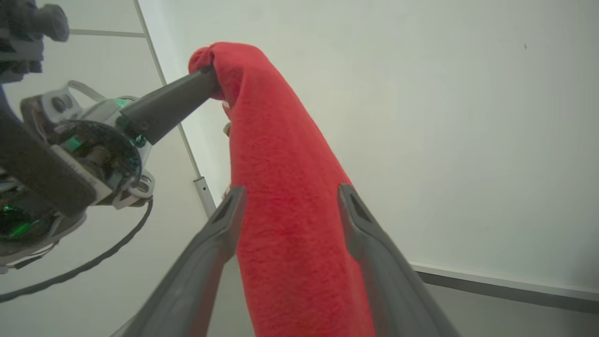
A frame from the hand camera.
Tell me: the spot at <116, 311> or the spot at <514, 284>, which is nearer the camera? The spot at <514, 284>
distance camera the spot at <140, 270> Around 70.9 centimeters
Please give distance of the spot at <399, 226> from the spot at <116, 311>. Around 86.3 centimeters
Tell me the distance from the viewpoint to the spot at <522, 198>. Around 46.6 centimeters
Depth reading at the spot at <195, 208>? Around 87.0 centimeters
